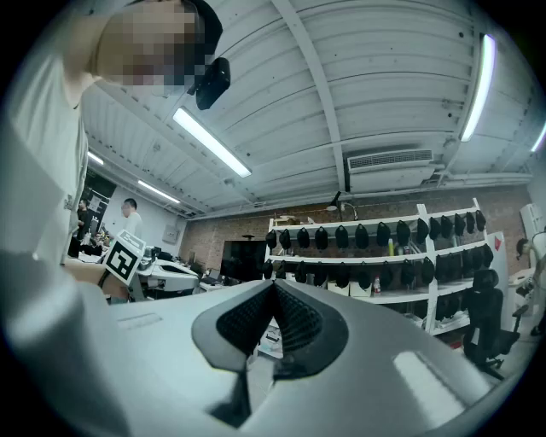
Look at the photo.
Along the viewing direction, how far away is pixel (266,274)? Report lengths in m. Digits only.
1.56
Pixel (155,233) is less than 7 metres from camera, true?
yes
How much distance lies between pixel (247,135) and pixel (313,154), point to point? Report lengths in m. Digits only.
0.97
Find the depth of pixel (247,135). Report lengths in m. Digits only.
1.55
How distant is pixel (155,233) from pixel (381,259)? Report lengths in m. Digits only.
6.10
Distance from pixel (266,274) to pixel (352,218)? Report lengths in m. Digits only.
1.59
